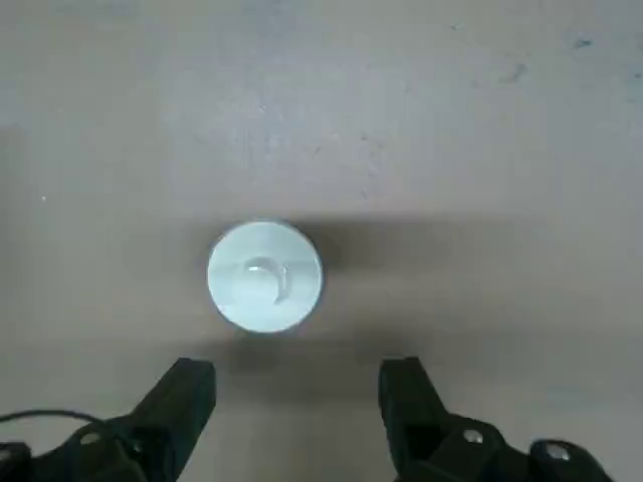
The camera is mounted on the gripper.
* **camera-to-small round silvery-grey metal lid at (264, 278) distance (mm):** 198
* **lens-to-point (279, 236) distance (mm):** 201
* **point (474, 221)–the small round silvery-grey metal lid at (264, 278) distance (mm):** 113
